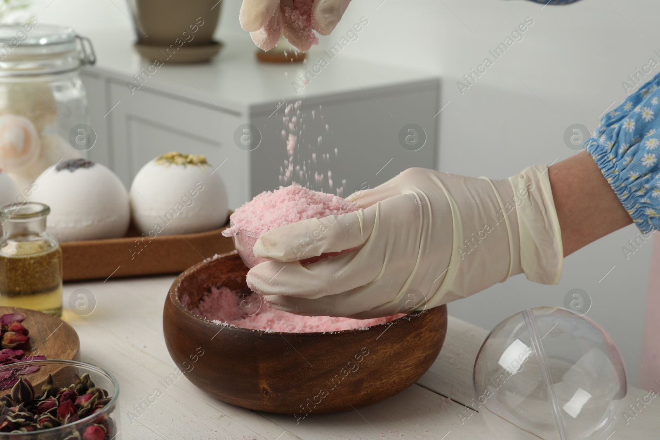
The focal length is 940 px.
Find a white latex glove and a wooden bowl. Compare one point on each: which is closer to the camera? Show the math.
White latex glove: pixel (414, 245), depth ≈ 59.8 cm
Wooden bowl: pixel (293, 354), depth ≈ 53.7 cm
Comparison: 53.7 < 59.8
Answer: wooden bowl
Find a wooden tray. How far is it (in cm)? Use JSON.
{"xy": [140, 254], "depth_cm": 75.6}
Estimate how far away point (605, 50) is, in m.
1.00
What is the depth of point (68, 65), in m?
0.88
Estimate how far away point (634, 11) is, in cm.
96.7
